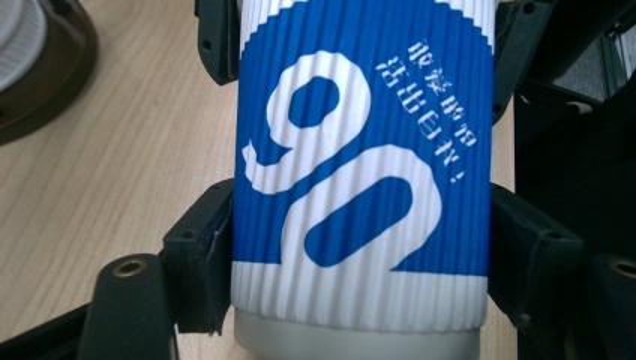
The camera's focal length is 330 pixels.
A string stretched from the spot at pixel column 194, row 21 to the spot at pixel column 171, row 168 would measure 0.091 m.
Between the spot at pixel column 171, row 168 and the spot at pixel column 455, row 228, the nearer to the camera turns out to be the spot at pixel column 455, row 228.
Looking through the camera, the spot at pixel column 80, row 36 is about 0.161 m away.
The spot at pixel column 251, row 332 has a depth from the camera of 0.065 m.
How much farther the spot at pixel column 194, row 21 is than the spot at pixel column 152, row 204 from the camera: 0.038 m.
The direct distance between the spot at pixel column 152, row 204 and the spot at pixel column 80, row 36 works out to 0.095 m.
